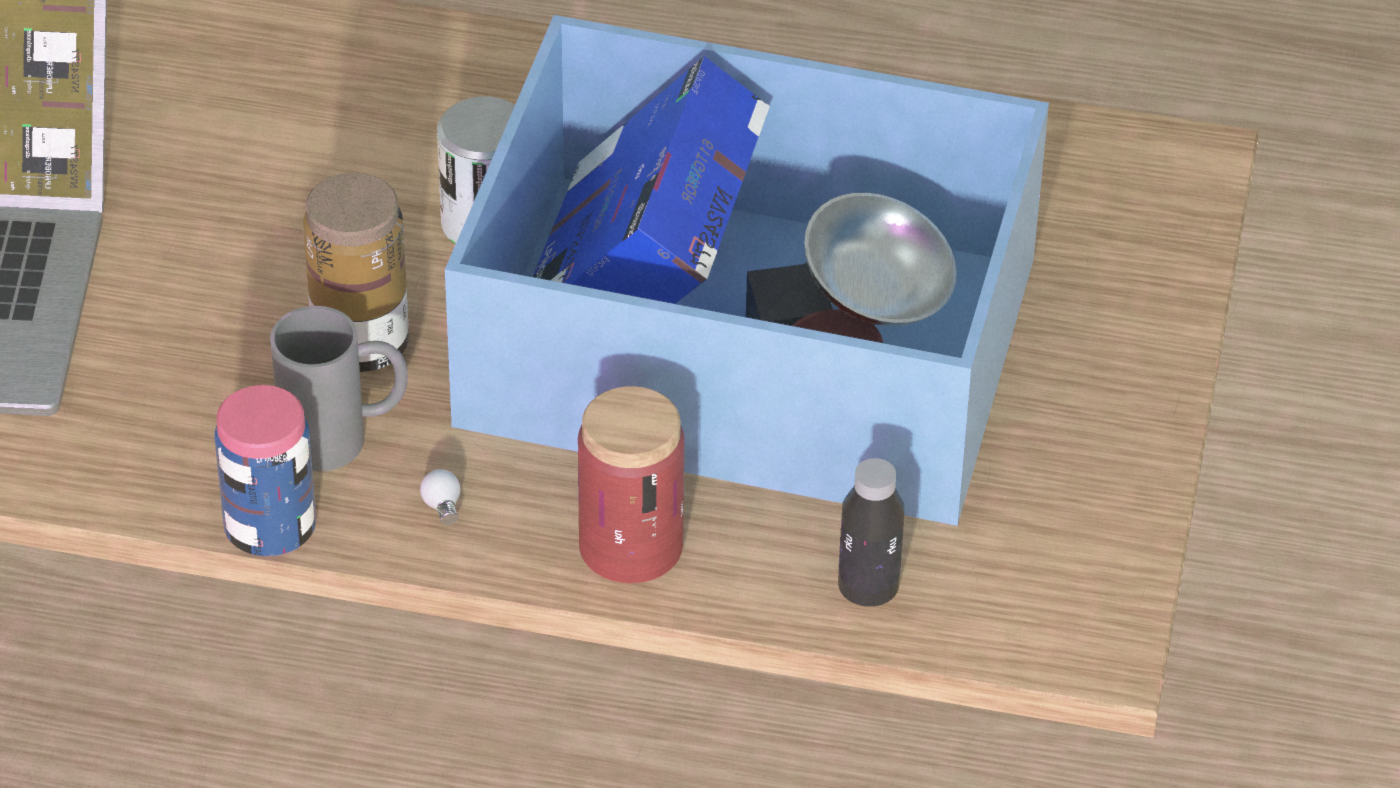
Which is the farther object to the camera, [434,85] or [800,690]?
[800,690]

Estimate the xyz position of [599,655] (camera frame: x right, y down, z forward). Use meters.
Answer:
(-0.098, 0.254, 4.024)

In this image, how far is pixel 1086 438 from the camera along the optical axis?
126.16 inches

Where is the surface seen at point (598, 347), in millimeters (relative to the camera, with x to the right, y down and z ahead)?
(-76, -35, 3100)

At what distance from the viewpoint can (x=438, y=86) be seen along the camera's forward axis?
3479mm

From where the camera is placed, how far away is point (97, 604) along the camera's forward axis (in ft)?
13.324

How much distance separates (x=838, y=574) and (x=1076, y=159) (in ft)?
1.688

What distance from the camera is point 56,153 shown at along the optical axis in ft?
10.965

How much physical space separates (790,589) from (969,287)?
13.92 inches

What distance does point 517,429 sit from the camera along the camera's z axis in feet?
10.457

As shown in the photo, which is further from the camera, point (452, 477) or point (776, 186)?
point (776, 186)

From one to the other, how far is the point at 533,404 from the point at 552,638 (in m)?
0.905

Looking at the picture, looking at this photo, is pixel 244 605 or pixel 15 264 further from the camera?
pixel 244 605

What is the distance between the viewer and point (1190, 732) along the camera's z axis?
13.012 ft

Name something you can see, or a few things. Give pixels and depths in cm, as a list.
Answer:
- mug (330, 379): 310.2 cm
- jar (359, 258): 314.8 cm

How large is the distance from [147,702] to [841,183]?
1028 mm

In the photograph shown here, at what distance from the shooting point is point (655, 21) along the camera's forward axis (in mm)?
4678

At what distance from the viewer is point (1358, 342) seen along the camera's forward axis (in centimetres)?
433.6
